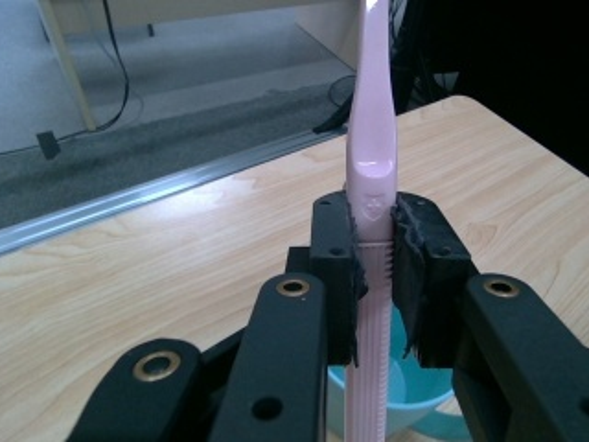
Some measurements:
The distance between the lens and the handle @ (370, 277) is 9.8 centimeters.
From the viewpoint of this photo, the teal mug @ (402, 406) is 16.6 centimeters away.
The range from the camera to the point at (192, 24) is 204.2 centimeters.
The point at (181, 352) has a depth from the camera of 6.4 centimeters.
